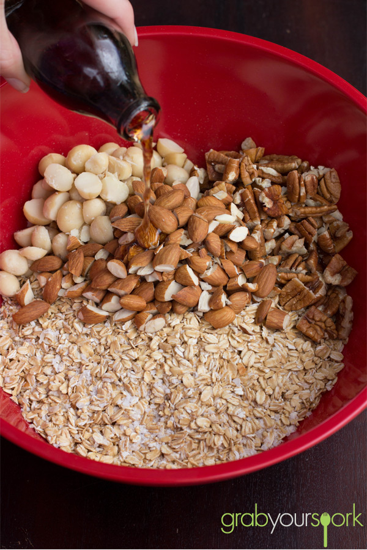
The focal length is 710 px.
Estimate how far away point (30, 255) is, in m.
0.447
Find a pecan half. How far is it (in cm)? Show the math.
Position in the image: (281, 162)
Edges: (260, 161), (300, 164)
Size in the image = sqrt((300 - 260)^2 + (164 - 161)^2) = 40 px
True size ≈ 2.6 cm
Depth = focal length * true size / size in the image = 710 * 2.6 / 40 = 46.1 cm
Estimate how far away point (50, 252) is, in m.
0.461
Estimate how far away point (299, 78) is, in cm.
45.7
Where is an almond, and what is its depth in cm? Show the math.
Position in the image: (30, 311)
Edges: (14, 320), (49, 304)
Size in the image = sqrt((49 - 14)^2 + (320 - 304)^2) = 38 px
True size ≈ 2.3 cm
Depth = focal length * true size / size in the image = 710 * 2.3 / 38 = 43.0 cm
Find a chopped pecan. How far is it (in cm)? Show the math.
Position in the image: (312, 210)
Edges: (289, 212), (337, 208)
Size in the image = sqrt((337 - 289)^2 + (212 - 208)^2) = 48 px
True size ≈ 3.1 cm
Depth = focal length * true size / size in the image = 710 * 3.1 / 48 = 45.9 cm
